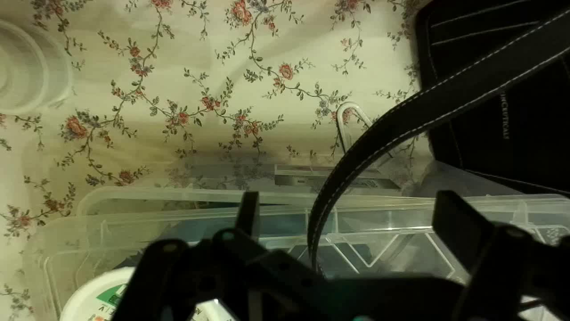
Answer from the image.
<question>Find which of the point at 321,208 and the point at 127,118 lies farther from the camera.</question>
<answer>point at 127,118</answer>
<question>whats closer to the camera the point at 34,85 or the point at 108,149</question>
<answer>point at 34,85</answer>
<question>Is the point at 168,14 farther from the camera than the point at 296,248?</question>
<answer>yes</answer>
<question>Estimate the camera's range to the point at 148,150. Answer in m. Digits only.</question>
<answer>0.568</answer>
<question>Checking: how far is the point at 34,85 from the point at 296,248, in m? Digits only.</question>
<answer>0.449</answer>
